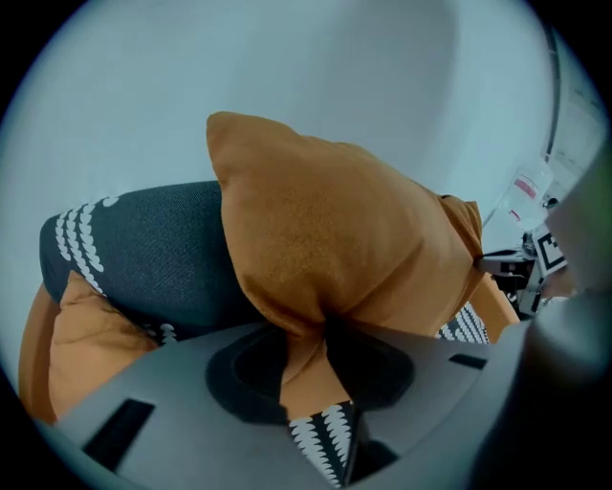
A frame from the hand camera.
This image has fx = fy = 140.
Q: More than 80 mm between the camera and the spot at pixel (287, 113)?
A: yes
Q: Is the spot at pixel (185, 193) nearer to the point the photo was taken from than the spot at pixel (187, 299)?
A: yes
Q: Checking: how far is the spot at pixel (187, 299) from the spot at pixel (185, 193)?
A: About 177 mm.
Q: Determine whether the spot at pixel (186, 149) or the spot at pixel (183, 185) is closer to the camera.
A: Going with the spot at pixel (186, 149).
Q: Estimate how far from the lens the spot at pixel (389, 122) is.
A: I'd estimate 183 mm.
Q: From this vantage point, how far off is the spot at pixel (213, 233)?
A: 181 mm.
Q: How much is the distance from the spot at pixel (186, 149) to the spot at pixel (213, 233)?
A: Best guess: 129 mm.
